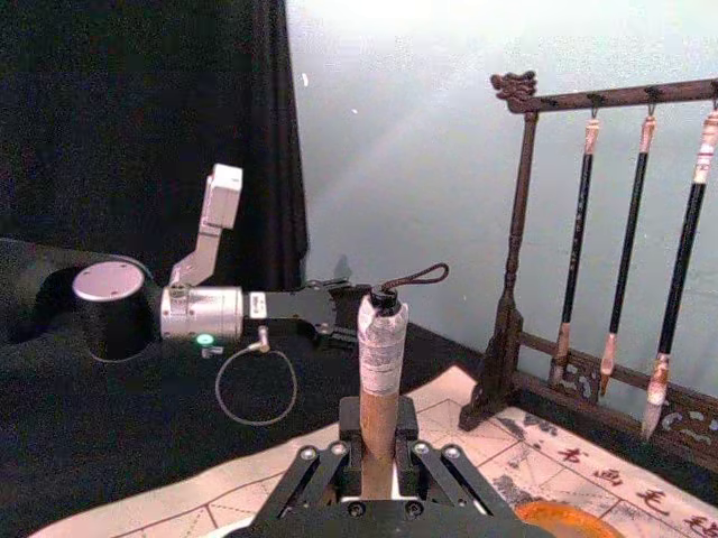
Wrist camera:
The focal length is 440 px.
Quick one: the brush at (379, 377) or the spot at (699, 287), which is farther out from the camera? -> spot at (699, 287)
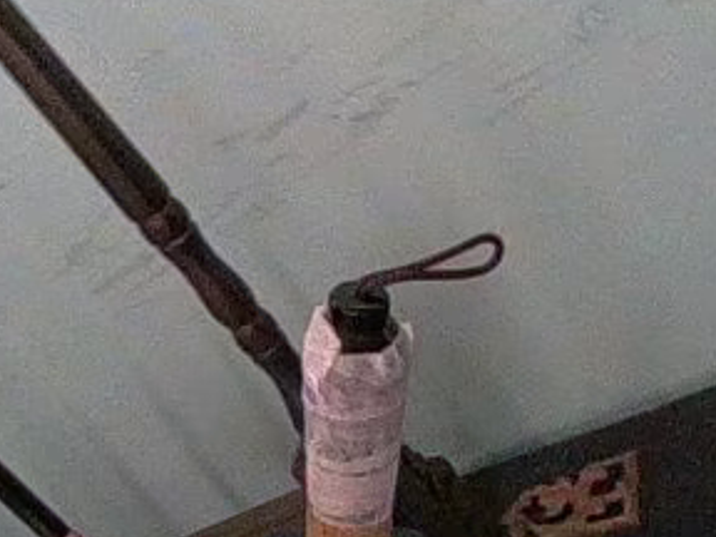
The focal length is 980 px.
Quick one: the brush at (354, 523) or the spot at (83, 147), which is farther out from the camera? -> spot at (83, 147)
